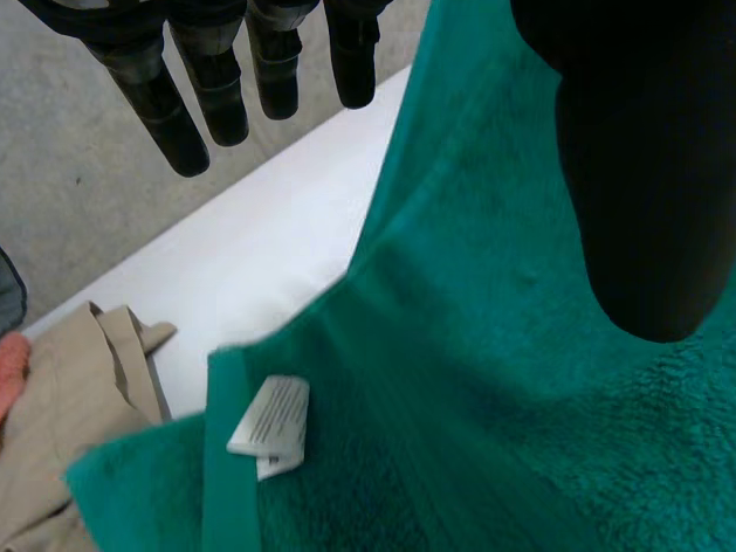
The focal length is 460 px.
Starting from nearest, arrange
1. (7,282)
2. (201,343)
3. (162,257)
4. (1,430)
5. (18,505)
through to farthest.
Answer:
(18,505) → (1,430) → (201,343) → (7,282) → (162,257)

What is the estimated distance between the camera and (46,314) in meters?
0.52

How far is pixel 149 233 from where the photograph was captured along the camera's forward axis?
1.818 feet

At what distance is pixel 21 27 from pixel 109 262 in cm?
24.6

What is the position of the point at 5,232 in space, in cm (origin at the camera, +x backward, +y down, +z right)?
(-47.7, -4.6, -38.1)

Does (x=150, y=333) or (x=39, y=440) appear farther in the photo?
(x=150, y=333)

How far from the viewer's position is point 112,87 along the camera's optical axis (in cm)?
49.3

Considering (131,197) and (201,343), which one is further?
(131,197)

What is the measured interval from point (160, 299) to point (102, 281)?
181 millimetres

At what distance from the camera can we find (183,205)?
566 mm

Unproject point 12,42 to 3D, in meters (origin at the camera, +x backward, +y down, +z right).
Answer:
(-0.437, -0.223, -0.340)

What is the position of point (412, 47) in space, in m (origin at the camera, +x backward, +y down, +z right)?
(-0.671, -0.335, 0.065)

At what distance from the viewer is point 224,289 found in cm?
35.1

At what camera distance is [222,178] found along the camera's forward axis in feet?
1.91

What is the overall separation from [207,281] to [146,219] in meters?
0.23

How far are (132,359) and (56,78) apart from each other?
14.52 inches

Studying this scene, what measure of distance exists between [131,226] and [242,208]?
0.16m

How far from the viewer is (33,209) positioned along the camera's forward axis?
0.48 metres

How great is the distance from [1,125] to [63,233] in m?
0.12

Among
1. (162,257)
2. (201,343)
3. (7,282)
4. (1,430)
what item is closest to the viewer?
(1,430)

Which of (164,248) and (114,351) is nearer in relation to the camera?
(114,351)

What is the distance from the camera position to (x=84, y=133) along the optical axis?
0.49 meters

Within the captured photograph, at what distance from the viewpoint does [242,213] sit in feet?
1.54
